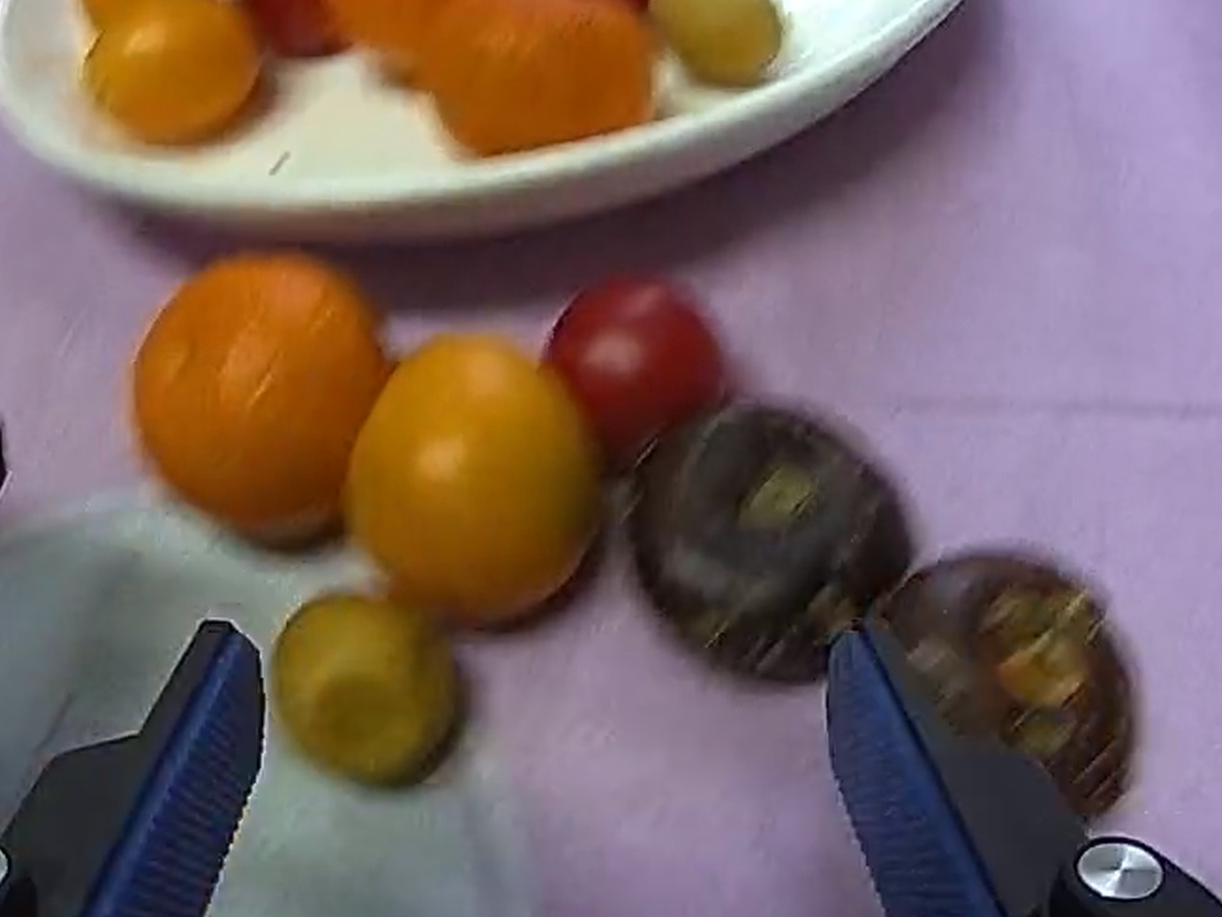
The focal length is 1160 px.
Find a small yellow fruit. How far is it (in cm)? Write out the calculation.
Position in the image: (358, 667)
Edges: (365, 595), (365, 782)
Size in the image = 782 - 595 = 187 px
True size ≈ 2.6 cm
Depth = focal length * true size / size in the image = 1160 * 2.6 / 187 = 16.1 cm
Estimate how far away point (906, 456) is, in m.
0.183
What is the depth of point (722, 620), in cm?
15.3
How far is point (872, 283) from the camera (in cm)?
20.7
